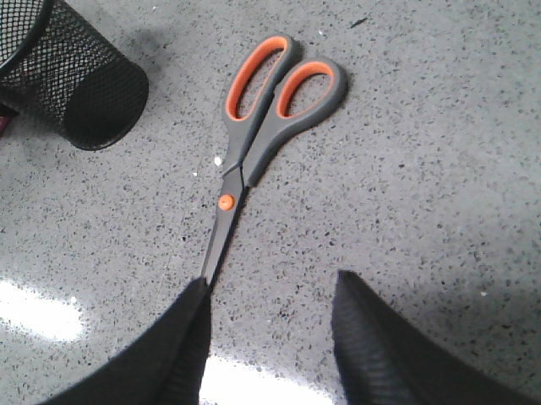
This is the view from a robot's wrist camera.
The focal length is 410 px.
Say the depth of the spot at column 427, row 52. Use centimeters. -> about 25 centimeters
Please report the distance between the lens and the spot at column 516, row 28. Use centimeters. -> about 23 centimeters
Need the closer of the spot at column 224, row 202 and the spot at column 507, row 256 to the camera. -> the spot at column 507, row 256
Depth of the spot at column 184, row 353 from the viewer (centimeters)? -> about 8 centimeters
